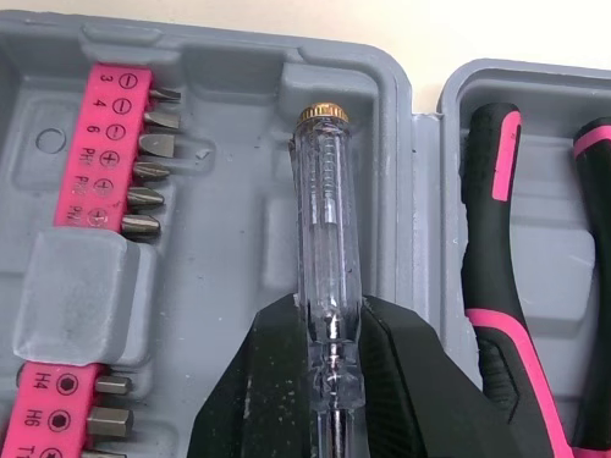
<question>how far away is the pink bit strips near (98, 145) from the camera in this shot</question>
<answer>Roughly 11.7 centimeters</answer>
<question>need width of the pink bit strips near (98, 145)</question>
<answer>Roughly 1.6 centimeters</answer>
